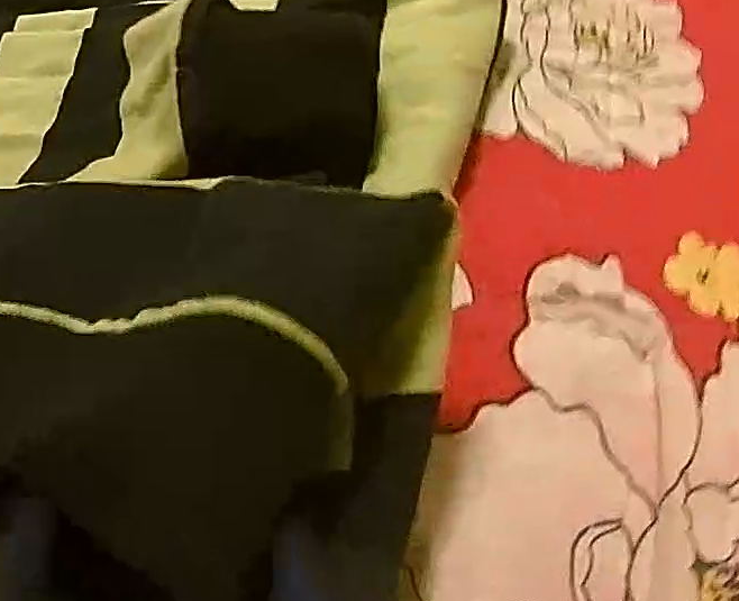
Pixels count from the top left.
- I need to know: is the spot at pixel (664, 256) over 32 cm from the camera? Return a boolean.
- false
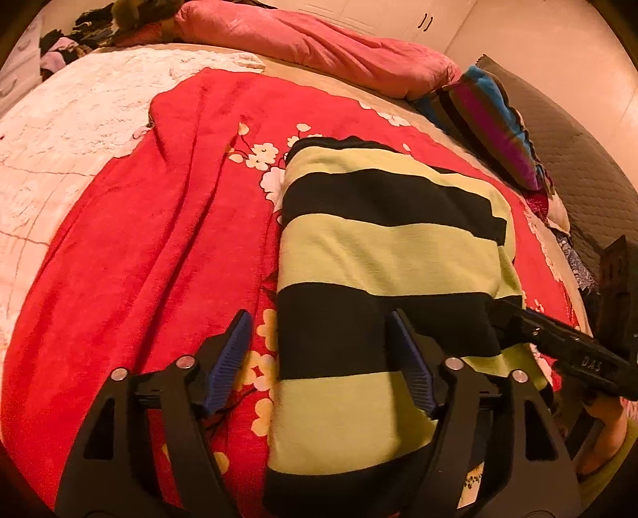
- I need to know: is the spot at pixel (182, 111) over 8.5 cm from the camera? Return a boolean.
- true
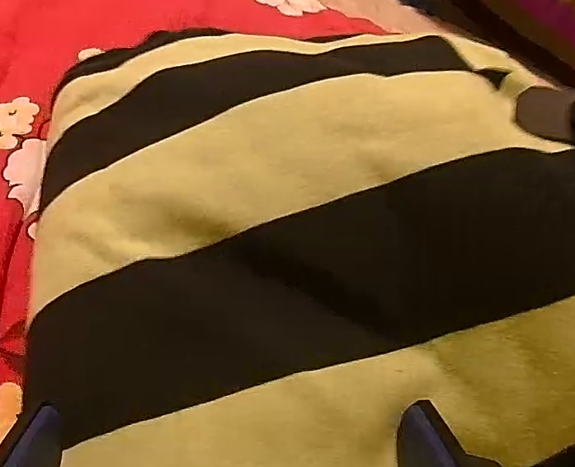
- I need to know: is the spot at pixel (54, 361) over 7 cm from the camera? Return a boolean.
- true
